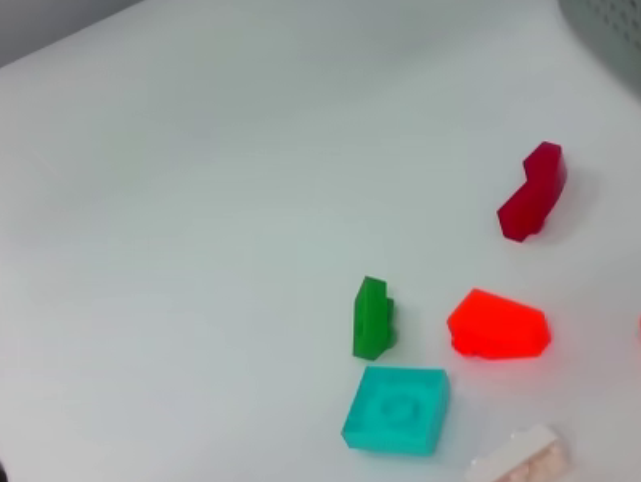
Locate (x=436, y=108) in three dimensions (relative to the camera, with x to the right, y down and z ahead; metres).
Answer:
(0.061, -0.071, 0.516)

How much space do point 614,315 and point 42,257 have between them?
0.32 m

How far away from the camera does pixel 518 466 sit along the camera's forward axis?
320 mm

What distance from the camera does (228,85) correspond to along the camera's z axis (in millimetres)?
617

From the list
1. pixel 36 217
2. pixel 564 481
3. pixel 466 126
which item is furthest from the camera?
pixel 36 217

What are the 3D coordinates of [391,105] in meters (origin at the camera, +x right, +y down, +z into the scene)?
(0.039, -0.075, 0.534)

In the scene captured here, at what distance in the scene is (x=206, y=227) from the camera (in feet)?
1.67

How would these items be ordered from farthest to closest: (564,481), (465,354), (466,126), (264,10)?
(264,10)
(466,126)
(465,354)
(564,481)

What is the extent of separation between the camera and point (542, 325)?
1.189ft

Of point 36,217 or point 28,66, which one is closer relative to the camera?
point 36,217

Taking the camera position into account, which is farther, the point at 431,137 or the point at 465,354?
the point at 431,137

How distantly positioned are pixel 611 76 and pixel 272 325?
0.21 metres

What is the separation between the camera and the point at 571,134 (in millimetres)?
460

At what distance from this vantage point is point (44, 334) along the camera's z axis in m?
0.48

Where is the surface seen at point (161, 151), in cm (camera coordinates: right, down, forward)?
(-9.6, -5.4, 58.4)

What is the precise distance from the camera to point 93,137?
629 millimetres

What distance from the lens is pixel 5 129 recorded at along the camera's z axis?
2.249 ft

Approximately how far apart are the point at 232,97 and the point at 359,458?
30.5 centimetres

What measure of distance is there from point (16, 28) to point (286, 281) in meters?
0.53

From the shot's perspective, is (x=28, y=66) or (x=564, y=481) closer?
(x=564, y=481)

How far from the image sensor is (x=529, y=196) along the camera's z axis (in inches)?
16.17

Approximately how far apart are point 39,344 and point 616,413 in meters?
0.28

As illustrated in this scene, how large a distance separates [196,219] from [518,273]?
0.19m
